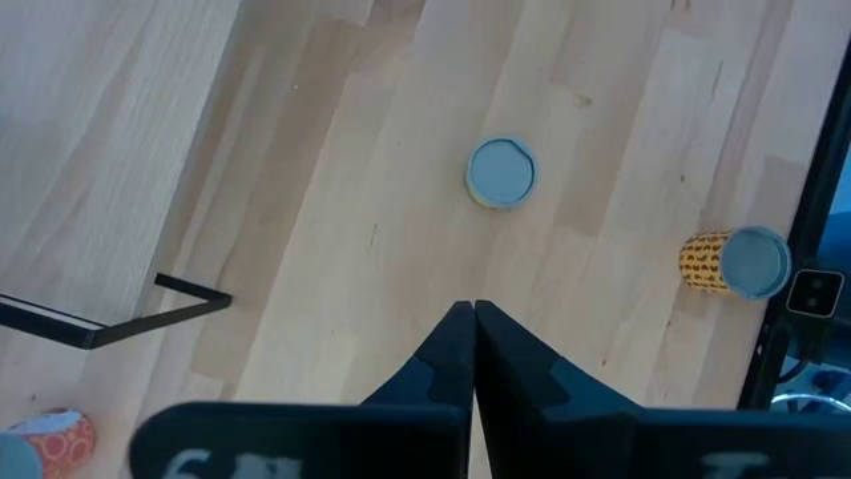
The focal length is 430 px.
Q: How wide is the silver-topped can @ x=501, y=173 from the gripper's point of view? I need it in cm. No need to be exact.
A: 7 centimeters
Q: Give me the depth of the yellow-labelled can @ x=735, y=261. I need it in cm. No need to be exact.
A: 38 centimeters
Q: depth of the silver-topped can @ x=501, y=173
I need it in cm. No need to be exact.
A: 40 centimeters
